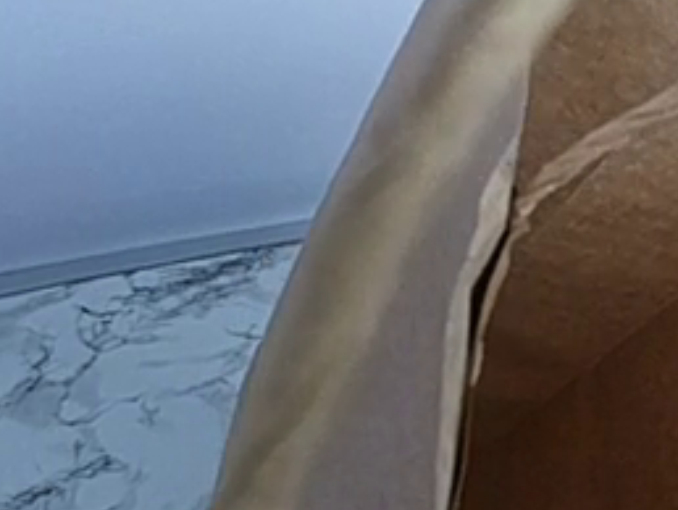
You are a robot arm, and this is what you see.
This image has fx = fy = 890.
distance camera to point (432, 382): 4.0in
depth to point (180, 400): 21.9in
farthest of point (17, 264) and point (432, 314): point (17, 264)
